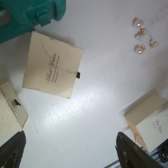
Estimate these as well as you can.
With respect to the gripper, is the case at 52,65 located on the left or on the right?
Left.
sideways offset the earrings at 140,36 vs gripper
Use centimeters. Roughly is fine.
14cm right.
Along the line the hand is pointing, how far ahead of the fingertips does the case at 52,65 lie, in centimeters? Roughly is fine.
Around 7cm.
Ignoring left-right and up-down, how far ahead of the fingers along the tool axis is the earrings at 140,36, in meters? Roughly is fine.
Around 0.14m.
